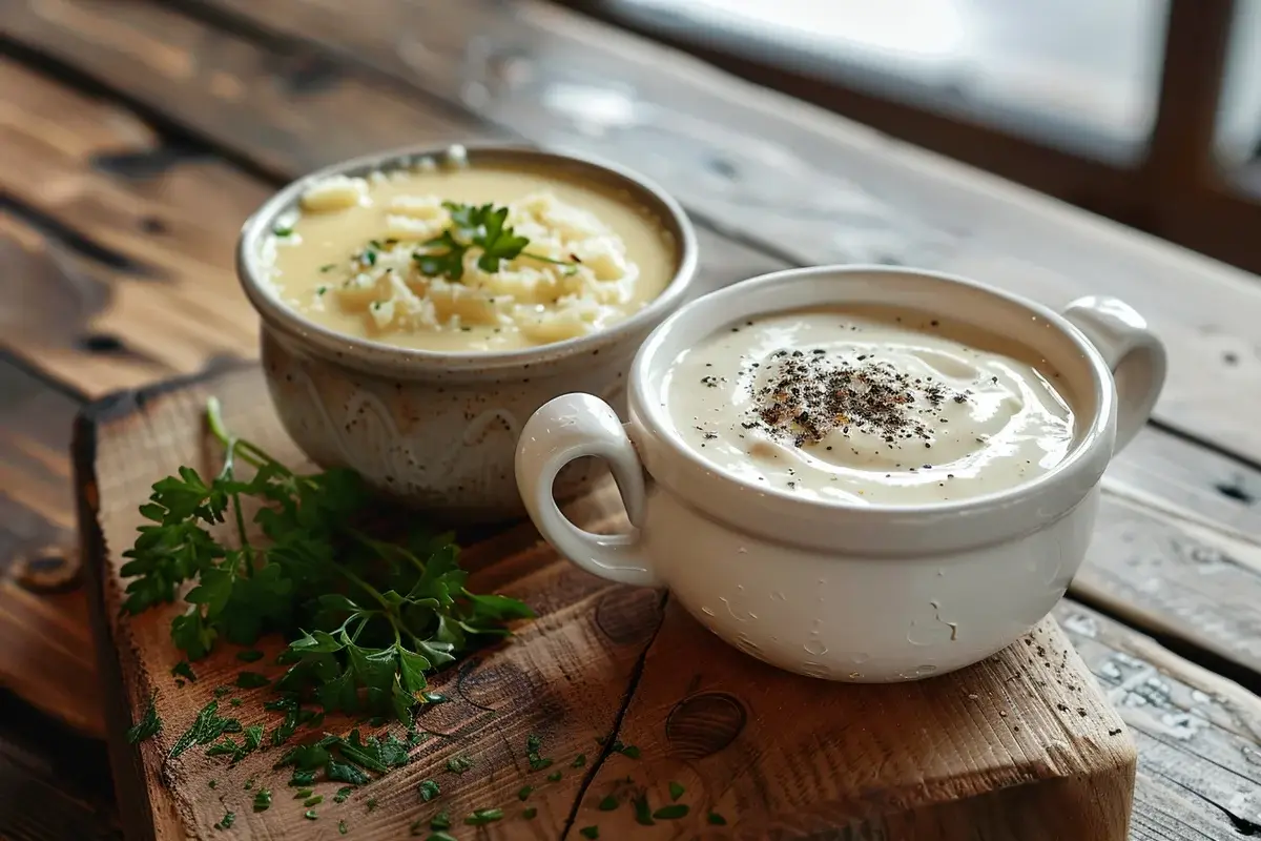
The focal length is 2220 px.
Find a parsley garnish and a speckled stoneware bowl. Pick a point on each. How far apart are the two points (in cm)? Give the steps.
Parsley garnish: at (307, 583), depth ≈ 60.1 cm
Speckled stoneware bowl: at (446, 392), depth ≈ 61.2 cm
Difference in the image plane ≈ 6.4 cm
Depth difference = 61.2 - 60.1 = 1.1 cm
Straight-line distance = sqrt(difference in the image plane^2 + depth difference^2) = sqrt(6.4^2 + 1.1^2) = 6.5 cm
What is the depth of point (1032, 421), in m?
0.559
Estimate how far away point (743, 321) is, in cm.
60.3
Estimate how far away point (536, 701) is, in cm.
56.7
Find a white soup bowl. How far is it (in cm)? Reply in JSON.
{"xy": [849, 549], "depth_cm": 52.0}
